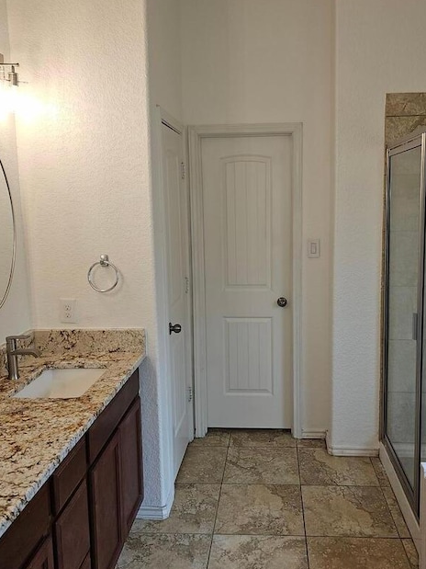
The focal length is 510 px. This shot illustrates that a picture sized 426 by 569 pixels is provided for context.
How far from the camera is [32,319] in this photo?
254 centimetres

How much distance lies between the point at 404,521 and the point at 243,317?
5.05ft

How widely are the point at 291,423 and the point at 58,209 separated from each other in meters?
2.13

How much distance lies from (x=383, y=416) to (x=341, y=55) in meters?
2.18

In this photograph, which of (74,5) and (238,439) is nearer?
(74,5)

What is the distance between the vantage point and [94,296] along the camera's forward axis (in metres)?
2.51

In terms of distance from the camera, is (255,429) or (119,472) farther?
(255,429)

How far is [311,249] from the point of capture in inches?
128

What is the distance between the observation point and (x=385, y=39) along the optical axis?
9.37 feet

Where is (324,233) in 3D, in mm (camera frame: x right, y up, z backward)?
(715, 324, -3232)

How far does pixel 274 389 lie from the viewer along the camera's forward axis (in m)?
3.54

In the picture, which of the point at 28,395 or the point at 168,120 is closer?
the point at 28,395

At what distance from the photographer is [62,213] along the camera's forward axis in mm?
2470

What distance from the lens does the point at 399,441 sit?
2.79 meters

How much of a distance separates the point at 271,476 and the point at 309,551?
2.16 feet

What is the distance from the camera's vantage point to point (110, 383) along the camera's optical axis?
207 cm

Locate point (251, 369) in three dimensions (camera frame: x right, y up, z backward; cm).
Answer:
(27, -58, -354)

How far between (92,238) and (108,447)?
0.97m

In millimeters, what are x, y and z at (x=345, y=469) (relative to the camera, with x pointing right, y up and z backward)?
(796, -1103, -3059)

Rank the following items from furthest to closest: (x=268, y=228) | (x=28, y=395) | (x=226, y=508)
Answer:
(x=268, y=228) > (x=226, y=508) > (x=28, y=395)

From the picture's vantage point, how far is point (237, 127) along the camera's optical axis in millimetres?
3206

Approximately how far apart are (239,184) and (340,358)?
129 centimetres

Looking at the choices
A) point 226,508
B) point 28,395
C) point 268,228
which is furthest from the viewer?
point 268,228
